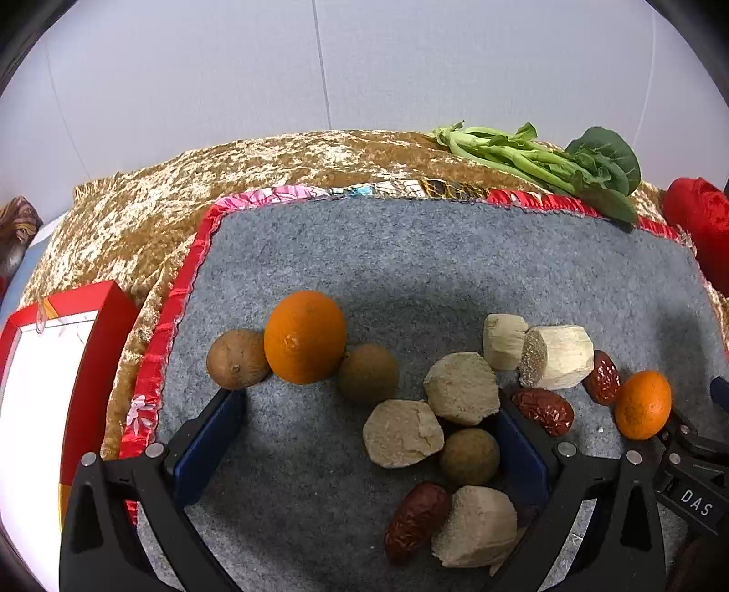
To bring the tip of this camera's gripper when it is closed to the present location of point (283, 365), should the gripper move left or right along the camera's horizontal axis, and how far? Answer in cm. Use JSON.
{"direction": "left", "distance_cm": 2.4}

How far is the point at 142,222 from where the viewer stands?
0.560 ft

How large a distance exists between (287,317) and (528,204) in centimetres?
15.6

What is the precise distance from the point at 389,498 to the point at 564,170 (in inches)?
8.82

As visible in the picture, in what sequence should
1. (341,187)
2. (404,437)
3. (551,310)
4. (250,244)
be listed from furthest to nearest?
(341,187), (250,244), (551,310), (404,437)

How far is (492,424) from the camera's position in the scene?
0.09 metres

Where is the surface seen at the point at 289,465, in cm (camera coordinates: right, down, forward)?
(-2.5, 5.4, 8.4)

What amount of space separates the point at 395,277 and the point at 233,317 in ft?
0.24

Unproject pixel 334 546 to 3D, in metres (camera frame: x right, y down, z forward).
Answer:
(-0.009, 0.079, 0.068)

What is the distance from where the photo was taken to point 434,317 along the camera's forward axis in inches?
4.46

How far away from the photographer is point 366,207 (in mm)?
145

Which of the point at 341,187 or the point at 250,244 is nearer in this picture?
the point at 250,244

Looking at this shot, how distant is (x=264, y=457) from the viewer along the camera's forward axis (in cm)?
8.5

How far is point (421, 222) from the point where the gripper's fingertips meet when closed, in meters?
0.09

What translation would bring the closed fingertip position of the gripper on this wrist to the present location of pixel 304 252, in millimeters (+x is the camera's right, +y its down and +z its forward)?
(-27, -62, 1)

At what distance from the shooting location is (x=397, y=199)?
14.8 centimetres

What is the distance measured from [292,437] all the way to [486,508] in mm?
68

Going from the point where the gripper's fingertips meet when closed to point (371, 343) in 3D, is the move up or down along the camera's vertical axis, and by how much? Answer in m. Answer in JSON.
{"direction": "up", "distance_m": 0.022}

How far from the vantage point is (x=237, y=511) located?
0.07 meters

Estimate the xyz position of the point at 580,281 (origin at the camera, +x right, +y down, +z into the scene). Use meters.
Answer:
(0.118, -0.015, 0.118)

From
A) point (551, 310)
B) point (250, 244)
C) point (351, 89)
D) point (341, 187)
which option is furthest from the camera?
point (351, 89)

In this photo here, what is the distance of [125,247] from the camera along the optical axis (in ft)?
0.52

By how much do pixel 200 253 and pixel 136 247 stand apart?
79mm

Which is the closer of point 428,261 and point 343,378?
point 343,378

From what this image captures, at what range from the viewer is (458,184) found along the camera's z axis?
0.15m

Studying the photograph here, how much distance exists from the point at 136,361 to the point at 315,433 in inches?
3.66

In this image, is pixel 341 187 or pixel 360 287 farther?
pixel 341 187
